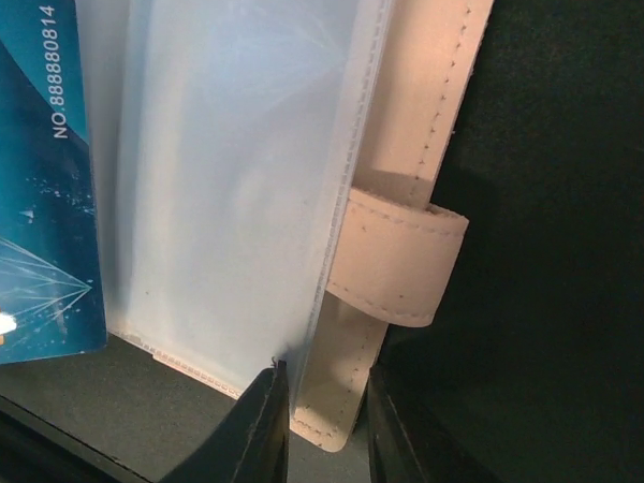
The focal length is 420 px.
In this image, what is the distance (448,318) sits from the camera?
8.6cm

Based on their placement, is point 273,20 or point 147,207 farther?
point 147,207

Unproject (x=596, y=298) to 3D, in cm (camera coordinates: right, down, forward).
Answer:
(4.9, 1.0, 7.5)

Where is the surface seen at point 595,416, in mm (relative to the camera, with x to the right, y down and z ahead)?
(52, 33, 79)

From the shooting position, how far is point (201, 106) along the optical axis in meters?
0.09

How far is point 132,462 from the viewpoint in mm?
137

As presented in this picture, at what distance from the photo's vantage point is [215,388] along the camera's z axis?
0.374ft

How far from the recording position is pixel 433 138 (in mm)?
74

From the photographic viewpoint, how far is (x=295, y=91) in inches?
3.15

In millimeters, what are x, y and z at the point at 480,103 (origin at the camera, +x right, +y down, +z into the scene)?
(29, -25, 76)

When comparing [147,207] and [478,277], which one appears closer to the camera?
[478,277]

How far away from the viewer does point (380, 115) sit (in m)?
0.07

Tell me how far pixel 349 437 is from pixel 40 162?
9.6 cm

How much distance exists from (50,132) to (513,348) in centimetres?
11.0

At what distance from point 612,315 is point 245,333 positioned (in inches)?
2.93

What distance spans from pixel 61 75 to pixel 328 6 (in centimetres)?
6.2

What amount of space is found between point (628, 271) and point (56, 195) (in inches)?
4.69

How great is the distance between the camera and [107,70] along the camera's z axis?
0.10 metres

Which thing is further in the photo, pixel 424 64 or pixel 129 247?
pixel 129 247

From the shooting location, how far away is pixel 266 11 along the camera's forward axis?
0.08 metres
